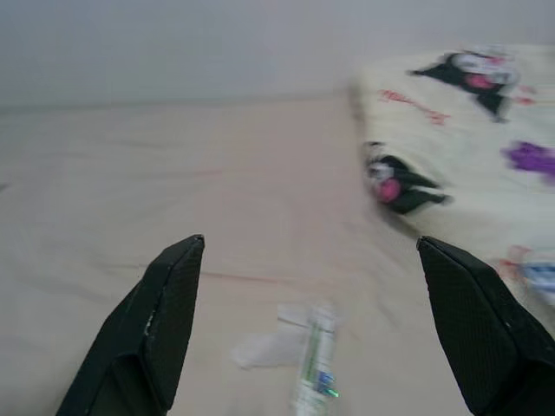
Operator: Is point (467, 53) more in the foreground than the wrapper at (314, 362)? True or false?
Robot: false
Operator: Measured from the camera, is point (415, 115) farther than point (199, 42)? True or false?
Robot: false
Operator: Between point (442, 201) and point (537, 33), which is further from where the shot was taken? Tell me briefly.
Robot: Looks like point (537, 33).
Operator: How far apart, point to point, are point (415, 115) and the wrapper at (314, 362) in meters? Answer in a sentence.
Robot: That's roughly 0.524 m.
